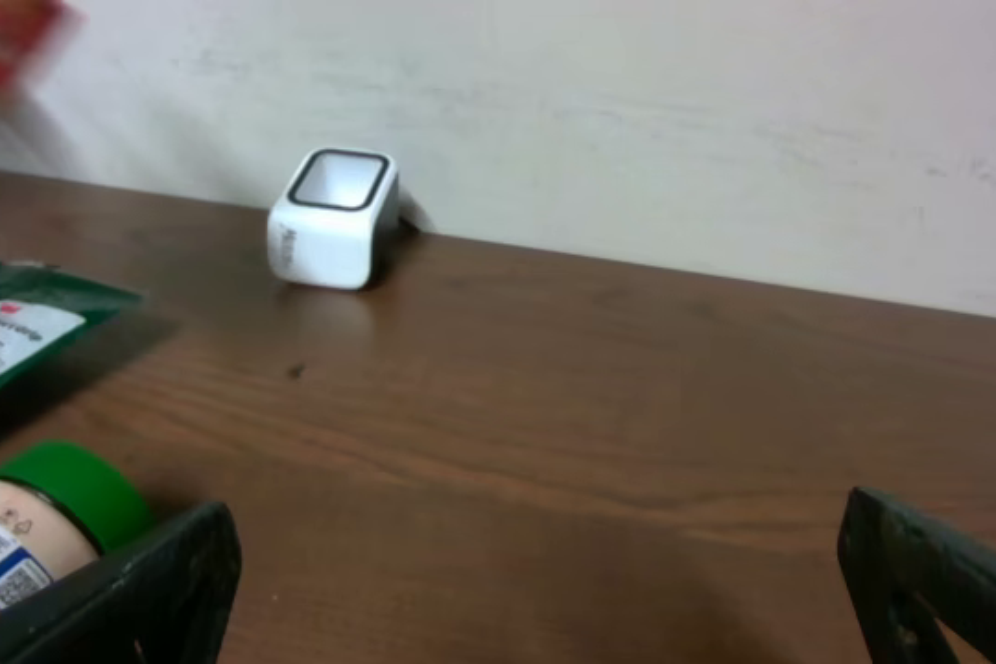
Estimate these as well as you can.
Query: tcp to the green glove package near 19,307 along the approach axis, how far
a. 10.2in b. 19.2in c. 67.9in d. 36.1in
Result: a
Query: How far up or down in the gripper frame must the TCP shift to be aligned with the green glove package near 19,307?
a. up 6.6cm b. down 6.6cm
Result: b
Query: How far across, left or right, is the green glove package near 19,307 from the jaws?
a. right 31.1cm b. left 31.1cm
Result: b
